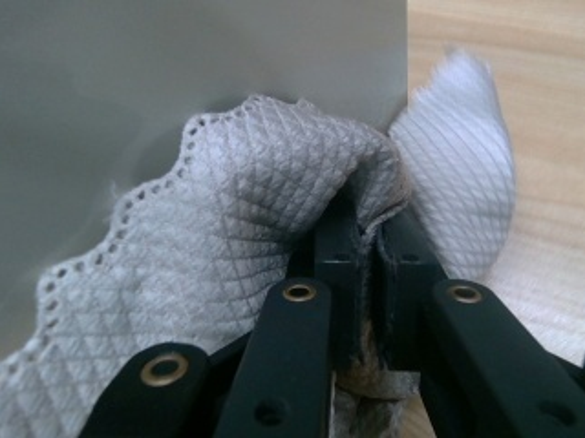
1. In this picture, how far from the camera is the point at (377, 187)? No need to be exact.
9 cm
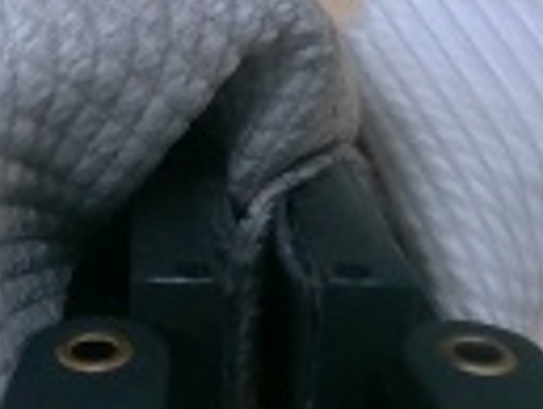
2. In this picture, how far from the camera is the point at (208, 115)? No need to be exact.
10 cm
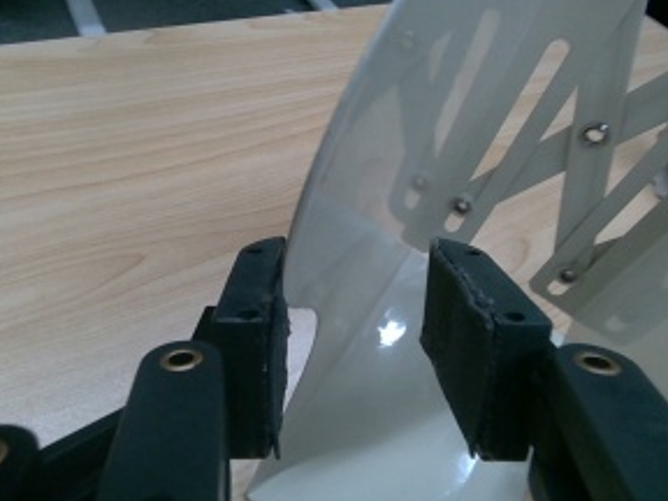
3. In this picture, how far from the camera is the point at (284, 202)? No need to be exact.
25 cm
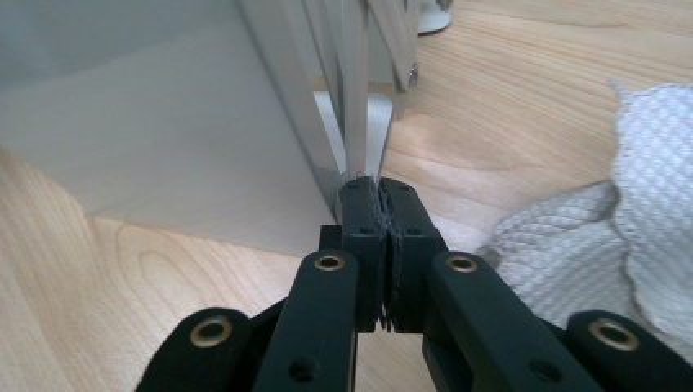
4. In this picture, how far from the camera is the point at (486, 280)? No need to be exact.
7 cm
